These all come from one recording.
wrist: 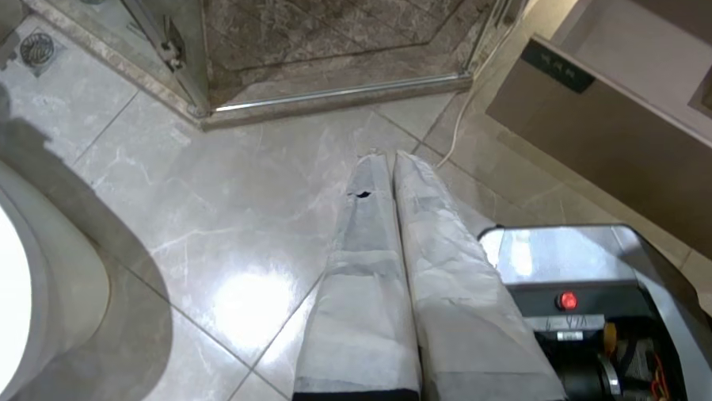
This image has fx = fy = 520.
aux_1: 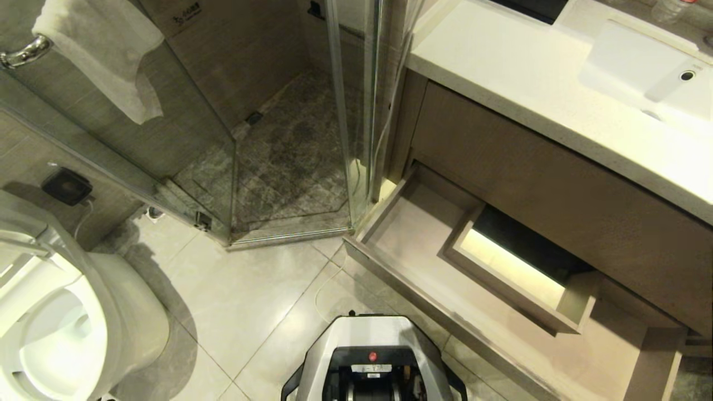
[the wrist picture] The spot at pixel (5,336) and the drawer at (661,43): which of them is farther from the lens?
The drawer at (661,43)
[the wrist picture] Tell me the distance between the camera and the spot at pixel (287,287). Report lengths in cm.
106.3 centimetres
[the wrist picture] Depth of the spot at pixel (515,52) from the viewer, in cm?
119.3 centimetres
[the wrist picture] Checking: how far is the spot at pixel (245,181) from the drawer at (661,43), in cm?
84.2 centimetres
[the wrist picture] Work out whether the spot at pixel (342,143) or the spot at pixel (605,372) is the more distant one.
The spot at pixel (342,143)
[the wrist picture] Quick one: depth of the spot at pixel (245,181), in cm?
111.8 centimetres
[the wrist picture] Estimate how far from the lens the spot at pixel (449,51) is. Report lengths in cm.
118.4 centimetres
